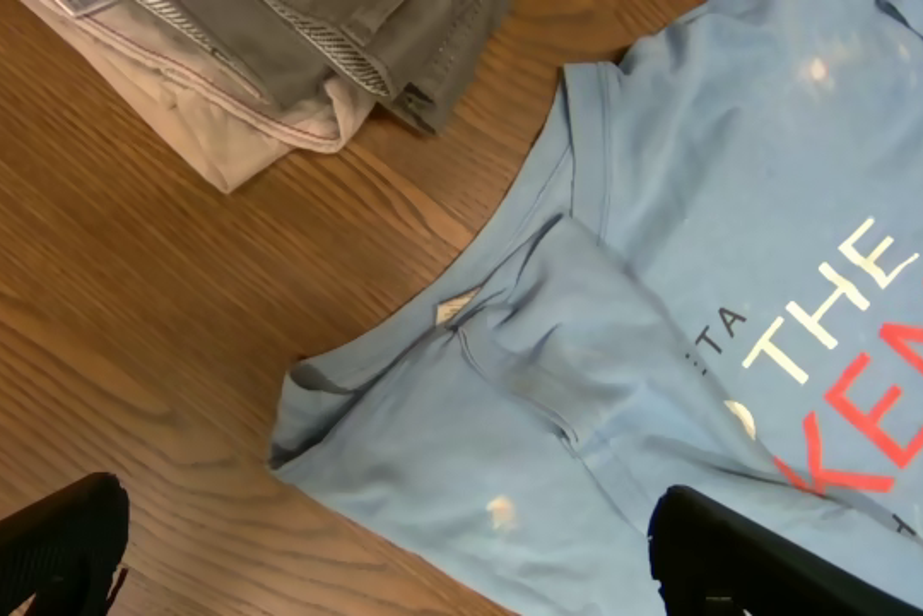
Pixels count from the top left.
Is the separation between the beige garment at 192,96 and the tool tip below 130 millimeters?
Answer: no
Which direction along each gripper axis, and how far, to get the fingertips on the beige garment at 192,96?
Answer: left 89 millimeters, up 49 millimeters, forward 191 millimeters
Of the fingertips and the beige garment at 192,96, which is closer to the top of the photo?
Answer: the beige garment at 192,96
